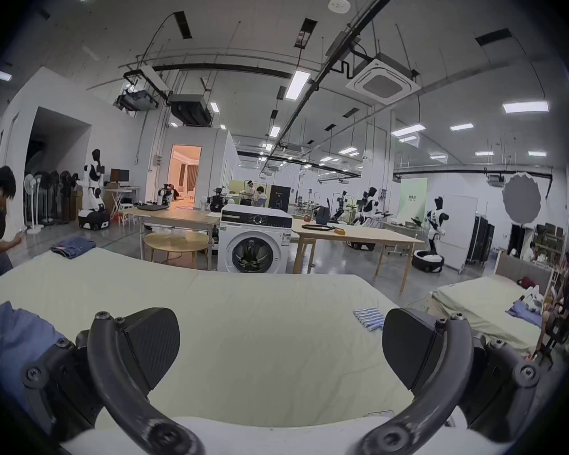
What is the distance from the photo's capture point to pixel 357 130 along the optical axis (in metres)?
7.156

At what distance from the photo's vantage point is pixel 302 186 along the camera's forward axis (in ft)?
28.412

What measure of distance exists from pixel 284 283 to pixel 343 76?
658.2 cm

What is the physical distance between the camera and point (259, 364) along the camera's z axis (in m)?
0.410

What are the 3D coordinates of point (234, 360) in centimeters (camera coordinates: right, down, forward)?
(-13.5, 37.1, 40.7)

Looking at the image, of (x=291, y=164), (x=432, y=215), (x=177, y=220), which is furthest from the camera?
(x=291, y=164)

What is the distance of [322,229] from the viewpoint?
1.736 metres

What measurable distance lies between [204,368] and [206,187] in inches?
246.91

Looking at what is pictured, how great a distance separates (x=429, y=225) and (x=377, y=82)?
2988mm

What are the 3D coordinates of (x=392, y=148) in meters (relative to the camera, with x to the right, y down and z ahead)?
(4.301, -3.083, 5.974)

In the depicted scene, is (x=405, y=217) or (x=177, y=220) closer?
(x=177, y=220)

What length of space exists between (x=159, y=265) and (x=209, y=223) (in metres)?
0.598

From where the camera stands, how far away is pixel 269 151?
841.3 cm

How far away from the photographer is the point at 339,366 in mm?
423

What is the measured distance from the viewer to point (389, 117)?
5.701 m

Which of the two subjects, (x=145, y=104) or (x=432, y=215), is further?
(x=145, y=104)

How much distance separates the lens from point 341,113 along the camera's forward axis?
7105mm

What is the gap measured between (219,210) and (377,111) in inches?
221.60

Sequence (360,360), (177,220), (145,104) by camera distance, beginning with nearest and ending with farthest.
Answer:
(360,360), (177,220), (145,104)

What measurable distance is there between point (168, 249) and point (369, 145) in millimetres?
7344

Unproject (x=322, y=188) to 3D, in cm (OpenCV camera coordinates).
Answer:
(187.1, -191.7, 868.4)

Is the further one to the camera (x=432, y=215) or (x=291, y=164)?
(x=291, y=164)

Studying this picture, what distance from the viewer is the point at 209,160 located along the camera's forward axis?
5672mm
